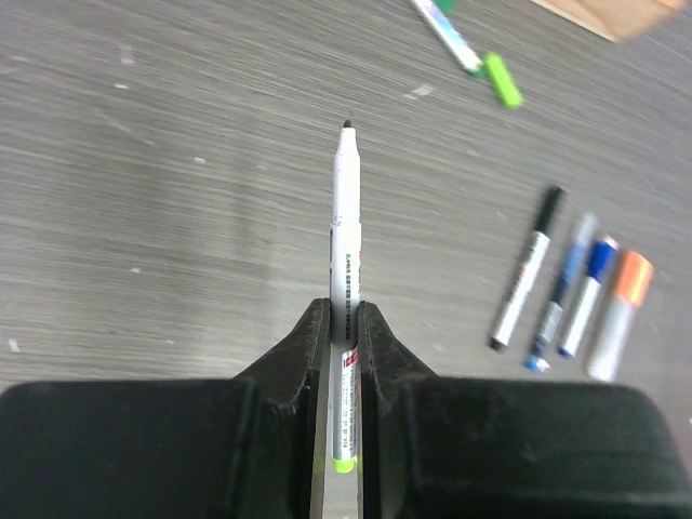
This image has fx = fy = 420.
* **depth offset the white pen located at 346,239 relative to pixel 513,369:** -8.2 in
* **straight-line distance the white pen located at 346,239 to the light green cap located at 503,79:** 10.0 in
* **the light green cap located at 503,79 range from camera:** 12.5 in
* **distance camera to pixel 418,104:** 11.9 in
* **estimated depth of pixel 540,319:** 13.8 in
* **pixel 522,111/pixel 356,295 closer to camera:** pixel 356,295
